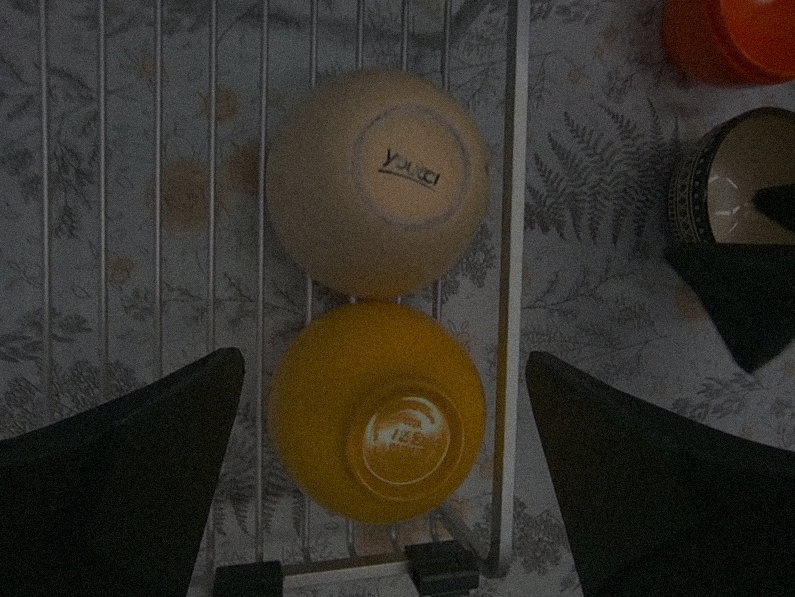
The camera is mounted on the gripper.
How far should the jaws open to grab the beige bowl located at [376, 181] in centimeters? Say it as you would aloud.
ten centimetres
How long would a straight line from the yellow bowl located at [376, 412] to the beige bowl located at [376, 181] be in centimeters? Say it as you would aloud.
nine centimetres
